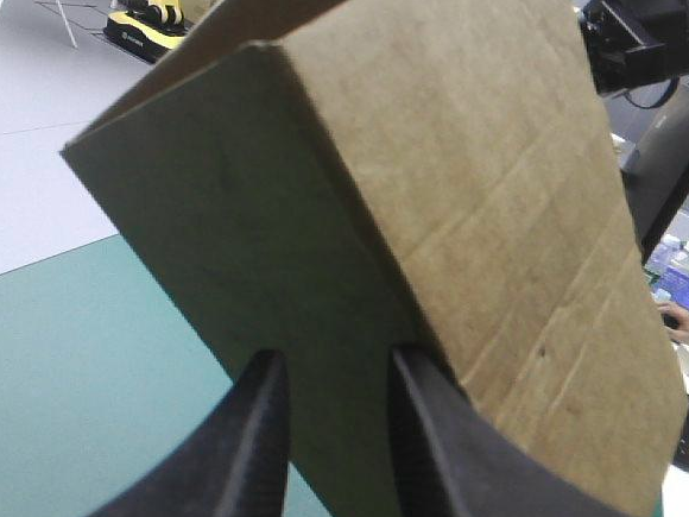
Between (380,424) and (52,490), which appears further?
(52,490)

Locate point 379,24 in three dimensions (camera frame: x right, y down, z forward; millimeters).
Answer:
(7, -44, 110)

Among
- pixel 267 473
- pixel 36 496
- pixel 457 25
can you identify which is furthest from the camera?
pixel 36 496

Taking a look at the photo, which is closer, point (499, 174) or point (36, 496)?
point (499, 174)

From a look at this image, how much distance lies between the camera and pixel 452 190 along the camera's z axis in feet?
0.405

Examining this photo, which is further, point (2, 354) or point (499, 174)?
point (2, 354)

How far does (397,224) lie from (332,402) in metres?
0.060

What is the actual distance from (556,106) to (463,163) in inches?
2.16

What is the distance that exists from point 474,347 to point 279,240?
47mm

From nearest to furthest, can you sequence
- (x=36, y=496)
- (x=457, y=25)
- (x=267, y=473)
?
(x=267, y=473)
(x=457, y=25)
(x=36, y=496)

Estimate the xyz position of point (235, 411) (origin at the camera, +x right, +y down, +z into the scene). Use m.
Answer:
(-0.017, 0.023, 0.091)

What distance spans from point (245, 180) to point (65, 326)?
1.843 ft

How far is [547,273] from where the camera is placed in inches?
5.95

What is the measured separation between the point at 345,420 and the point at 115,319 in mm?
554

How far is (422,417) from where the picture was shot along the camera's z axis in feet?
0.290

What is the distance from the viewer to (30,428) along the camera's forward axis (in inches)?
19.70

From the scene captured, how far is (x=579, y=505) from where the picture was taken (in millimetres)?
66

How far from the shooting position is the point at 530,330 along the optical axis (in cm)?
14.3

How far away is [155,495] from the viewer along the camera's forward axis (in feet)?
0.232

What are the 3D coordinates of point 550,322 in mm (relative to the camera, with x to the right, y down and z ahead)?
(52, 16, 151)

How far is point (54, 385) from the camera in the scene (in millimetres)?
544

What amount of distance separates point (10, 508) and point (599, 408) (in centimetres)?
44.6

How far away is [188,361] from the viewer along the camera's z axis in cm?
63.5
